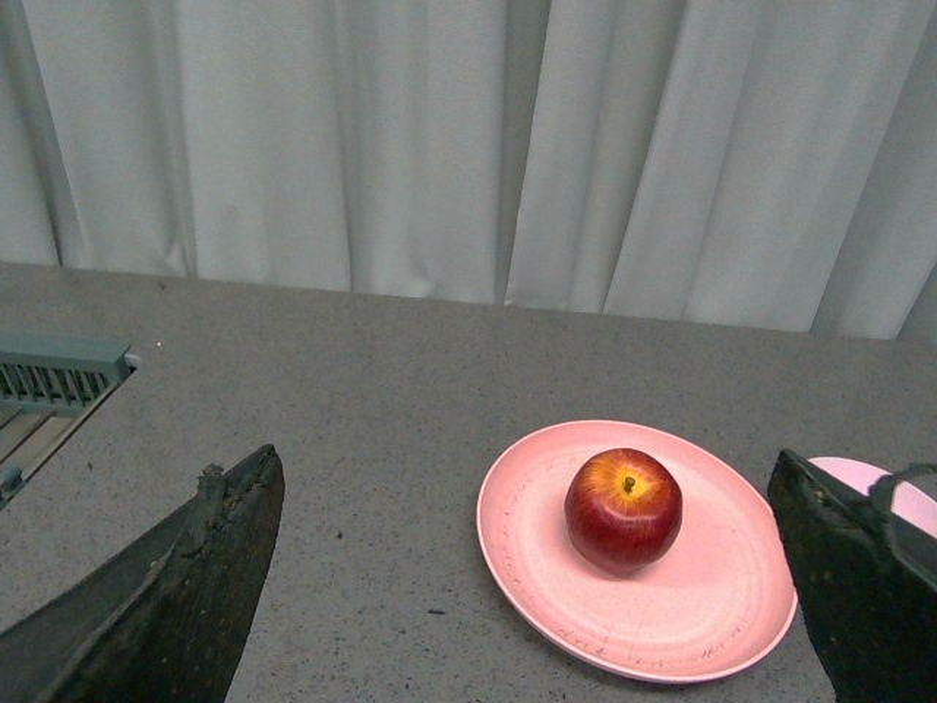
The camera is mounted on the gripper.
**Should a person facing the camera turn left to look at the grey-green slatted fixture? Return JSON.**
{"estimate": "no"}

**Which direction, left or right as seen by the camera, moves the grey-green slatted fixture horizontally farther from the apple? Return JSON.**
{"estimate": "left"}

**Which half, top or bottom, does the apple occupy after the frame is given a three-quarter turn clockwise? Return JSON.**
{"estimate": "top"}

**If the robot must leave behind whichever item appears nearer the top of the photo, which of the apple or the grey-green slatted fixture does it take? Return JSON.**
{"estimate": "the apple"}

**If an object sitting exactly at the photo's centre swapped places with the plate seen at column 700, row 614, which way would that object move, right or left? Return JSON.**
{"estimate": "right"}

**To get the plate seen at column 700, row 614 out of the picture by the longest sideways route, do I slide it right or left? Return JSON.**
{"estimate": "left"}

